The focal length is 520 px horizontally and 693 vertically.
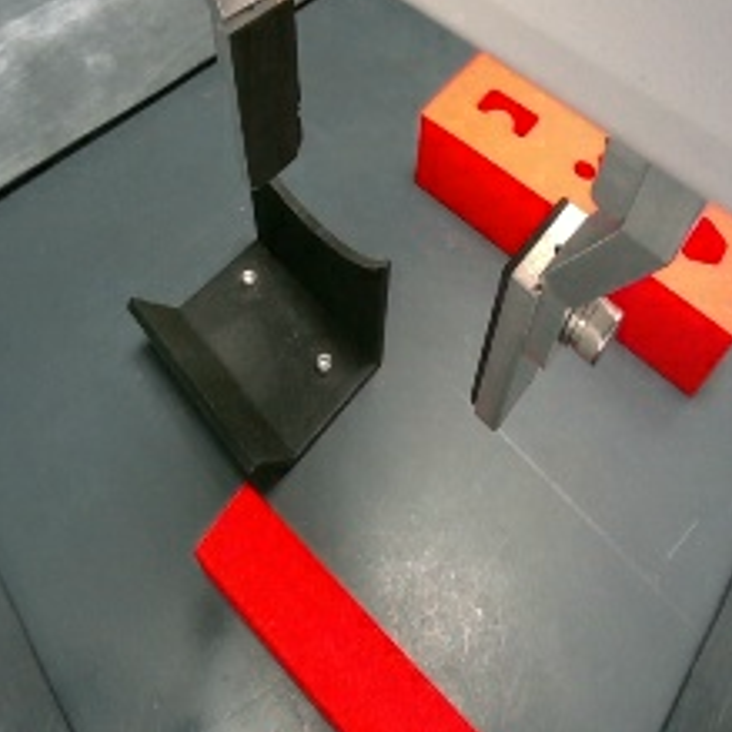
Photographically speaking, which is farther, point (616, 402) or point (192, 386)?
point (616, 402)

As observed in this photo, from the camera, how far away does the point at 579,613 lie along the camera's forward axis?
0.923ft

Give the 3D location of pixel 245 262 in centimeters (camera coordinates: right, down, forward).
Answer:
(-8.6, -5.6, 36.9)

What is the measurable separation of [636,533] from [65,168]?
45.9cm

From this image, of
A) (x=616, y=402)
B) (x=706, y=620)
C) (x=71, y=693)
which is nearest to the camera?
(x=71, y=693)

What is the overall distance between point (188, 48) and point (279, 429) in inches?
12.11

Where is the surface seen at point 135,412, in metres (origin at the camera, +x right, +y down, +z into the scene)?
(-0.145, 0.022, 0.322)

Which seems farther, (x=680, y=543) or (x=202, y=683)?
(x=680, y=543)

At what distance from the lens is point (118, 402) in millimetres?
324

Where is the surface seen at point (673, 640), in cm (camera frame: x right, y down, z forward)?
(16.1, 10.8, 27.8)

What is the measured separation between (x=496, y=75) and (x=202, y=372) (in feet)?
0.919

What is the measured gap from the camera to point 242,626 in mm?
271

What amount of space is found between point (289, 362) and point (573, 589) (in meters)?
0.193

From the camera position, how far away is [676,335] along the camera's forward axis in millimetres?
328

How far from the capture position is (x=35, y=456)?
30.6cm

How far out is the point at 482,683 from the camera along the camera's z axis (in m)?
0.264

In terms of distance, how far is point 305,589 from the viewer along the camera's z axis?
0.258 m

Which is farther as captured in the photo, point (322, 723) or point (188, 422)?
point (188, 422)

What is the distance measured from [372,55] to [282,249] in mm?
223

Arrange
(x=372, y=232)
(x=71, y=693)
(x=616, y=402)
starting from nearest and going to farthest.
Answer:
(x=71, y=693)
(x=616, y=402)
(x=372, y=232)

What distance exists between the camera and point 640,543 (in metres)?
0.300

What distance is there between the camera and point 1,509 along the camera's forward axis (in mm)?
291

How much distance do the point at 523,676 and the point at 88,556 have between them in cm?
23.7
